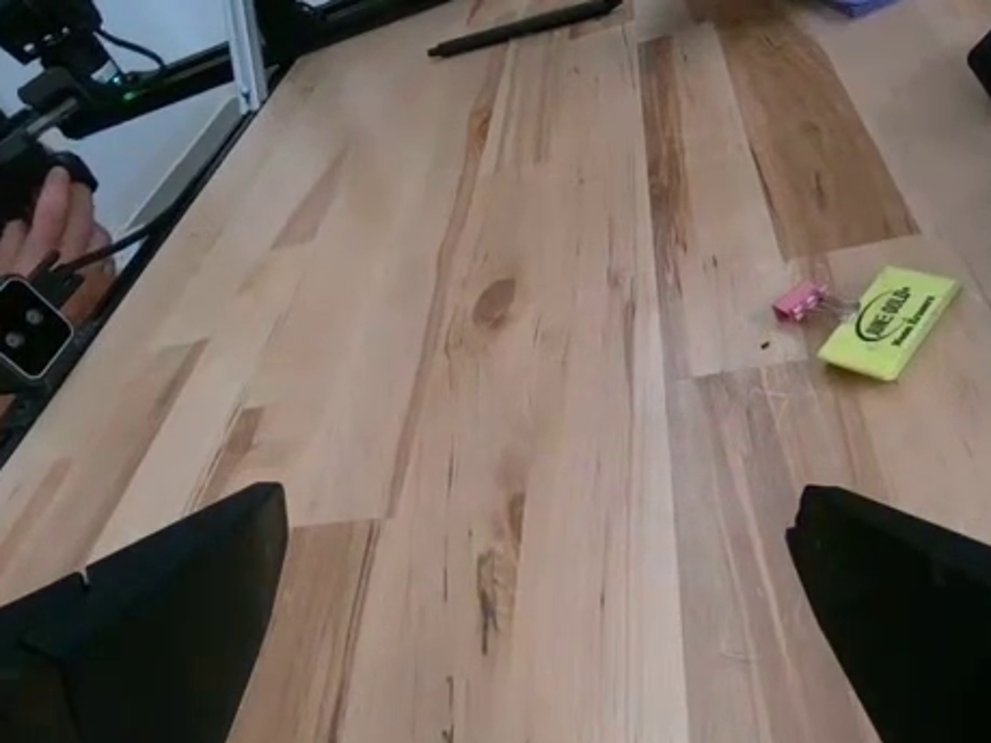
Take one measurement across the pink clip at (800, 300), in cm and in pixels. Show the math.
Actual size ≈ 1.8 cm
Opposite edges: (780, 316), (821, 285)
Size in the image = √((821 - 780)² + (316 - 285)²) = 51 px
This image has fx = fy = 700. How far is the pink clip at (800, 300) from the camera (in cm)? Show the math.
Depth = focal length × actual size / size in the image = 700 × 1.8 / 51 = 24.7 cm
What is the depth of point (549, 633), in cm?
18.4
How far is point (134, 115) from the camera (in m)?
0.737
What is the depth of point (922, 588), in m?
0.079
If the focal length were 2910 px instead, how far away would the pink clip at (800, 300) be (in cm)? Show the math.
Depth = focal length × actual size / size in the image = 2910 × 1.8 / 51 = 102.7 cm
